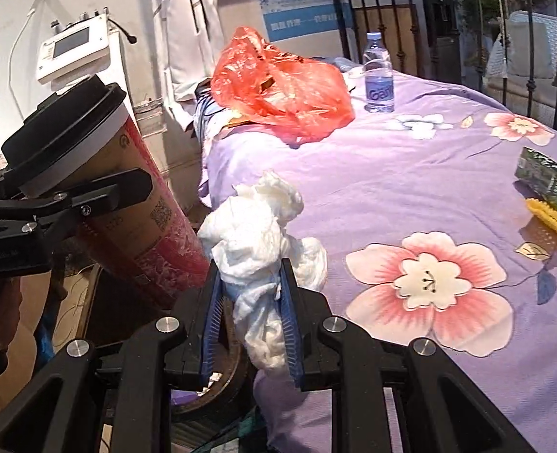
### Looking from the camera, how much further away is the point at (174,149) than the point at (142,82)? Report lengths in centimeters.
23.8 cm

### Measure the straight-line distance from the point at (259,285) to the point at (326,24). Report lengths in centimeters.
173.4 cm

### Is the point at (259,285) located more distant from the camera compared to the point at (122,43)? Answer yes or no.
no

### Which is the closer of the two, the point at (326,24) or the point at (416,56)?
the point at (416,56)

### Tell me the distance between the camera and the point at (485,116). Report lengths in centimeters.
47.1 cm

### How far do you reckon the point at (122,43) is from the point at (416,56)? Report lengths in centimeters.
125.5 cm

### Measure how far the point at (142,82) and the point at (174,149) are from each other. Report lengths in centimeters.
38.8 cm

